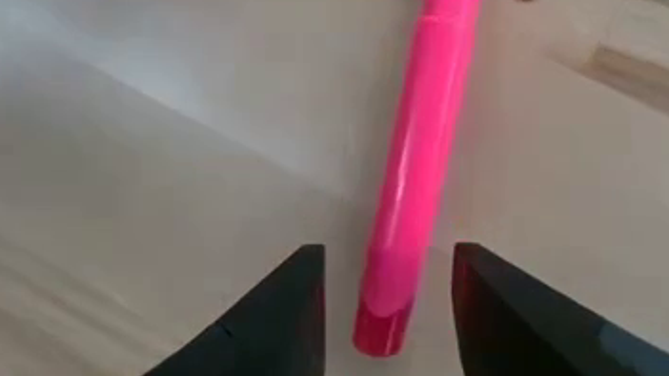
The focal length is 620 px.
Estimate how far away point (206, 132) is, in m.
0.139
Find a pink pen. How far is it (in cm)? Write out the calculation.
Position in the image: (431, 98)
Edge pixels: (405, 79), (464, 92)
Size in the image = √((464 − 405)² + (92 − 79)²) = 60 px
True size ≈ 1.2 cm
Depth = focal length × true size / size in the image = 620 × 1.2 / 60 = 12.4 cm
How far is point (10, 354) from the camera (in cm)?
15.1
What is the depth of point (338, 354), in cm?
13.5
